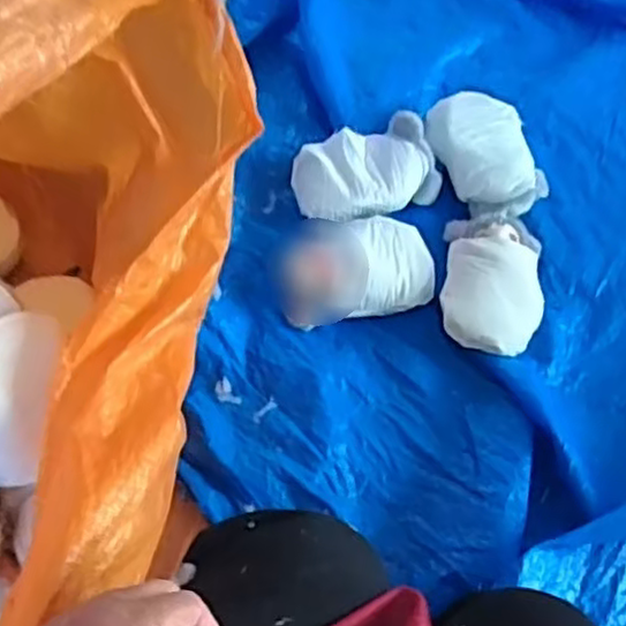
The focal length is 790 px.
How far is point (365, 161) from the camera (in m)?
0.979
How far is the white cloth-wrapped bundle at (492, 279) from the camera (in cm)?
95.2
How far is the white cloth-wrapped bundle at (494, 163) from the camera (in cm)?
102.6
